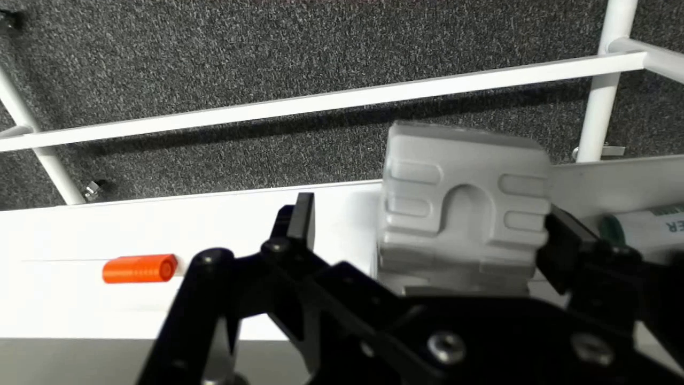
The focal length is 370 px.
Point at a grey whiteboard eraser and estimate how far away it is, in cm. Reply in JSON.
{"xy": [465, 171], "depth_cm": 13.9}
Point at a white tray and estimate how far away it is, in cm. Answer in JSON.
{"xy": [256, 224], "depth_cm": 22.2}
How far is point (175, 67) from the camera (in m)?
0.864
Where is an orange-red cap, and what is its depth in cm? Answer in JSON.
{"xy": [140, 268], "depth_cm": 22.8}
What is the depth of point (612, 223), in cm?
17.4
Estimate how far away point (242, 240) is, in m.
0.228
